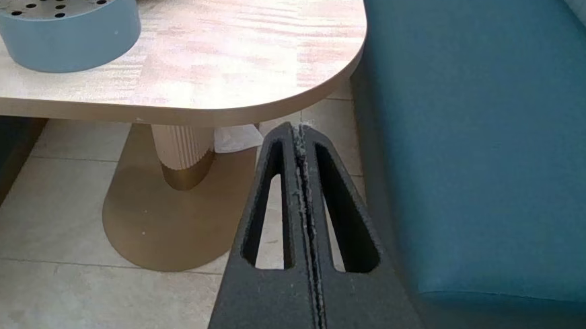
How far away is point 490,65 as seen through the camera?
90.0cm

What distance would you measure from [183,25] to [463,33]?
2.465 feet

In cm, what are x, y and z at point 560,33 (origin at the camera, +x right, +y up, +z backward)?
(58.6, 28.9, -99.8)

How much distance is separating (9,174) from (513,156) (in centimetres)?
115.5

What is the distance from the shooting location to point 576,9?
112.2cm

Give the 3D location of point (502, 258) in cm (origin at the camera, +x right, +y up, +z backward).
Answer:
(28.1, -12.6, -61.4)

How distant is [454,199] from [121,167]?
0.903 meters

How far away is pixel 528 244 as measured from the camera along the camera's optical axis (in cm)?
63.2

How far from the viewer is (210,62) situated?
1.212 ft

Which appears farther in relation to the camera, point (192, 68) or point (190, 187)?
point (190, 187)

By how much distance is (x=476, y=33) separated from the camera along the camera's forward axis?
3.189ft

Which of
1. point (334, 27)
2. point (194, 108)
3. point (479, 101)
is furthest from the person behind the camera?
point (479, 101)

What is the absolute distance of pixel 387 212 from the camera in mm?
755

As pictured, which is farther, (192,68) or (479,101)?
(479,101)

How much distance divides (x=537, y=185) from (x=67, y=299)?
957 millimetres

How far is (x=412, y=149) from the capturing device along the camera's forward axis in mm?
742

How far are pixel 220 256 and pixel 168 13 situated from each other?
0.746 m

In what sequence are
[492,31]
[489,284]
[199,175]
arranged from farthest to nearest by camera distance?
[199,175] > [492,31] > [489,284]

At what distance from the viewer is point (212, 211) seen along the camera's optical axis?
1.132 metres

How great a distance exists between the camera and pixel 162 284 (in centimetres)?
98.9

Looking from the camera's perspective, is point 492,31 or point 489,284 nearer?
point 489,284

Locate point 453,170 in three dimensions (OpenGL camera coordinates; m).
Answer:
(0.251, -0.009, -0.708)

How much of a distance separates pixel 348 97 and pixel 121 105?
1170mm
